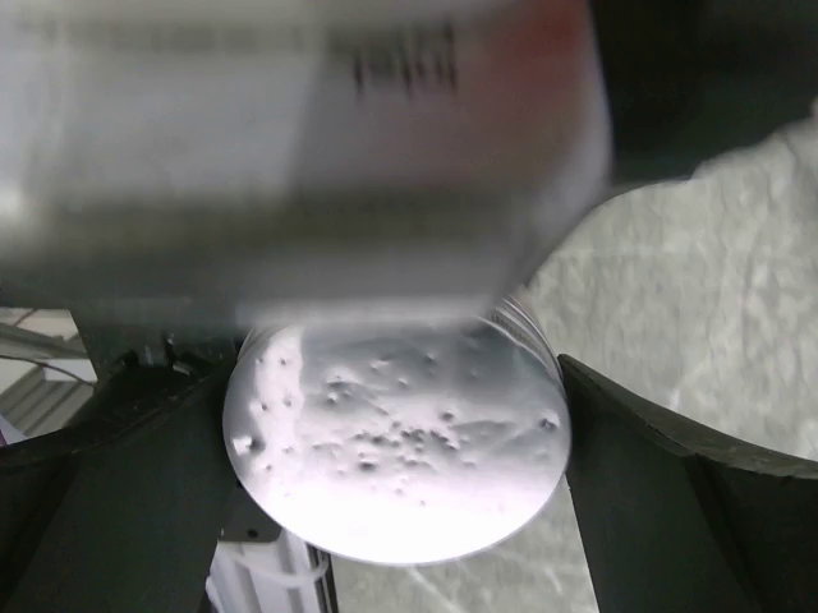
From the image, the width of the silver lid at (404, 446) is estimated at 8 cm.
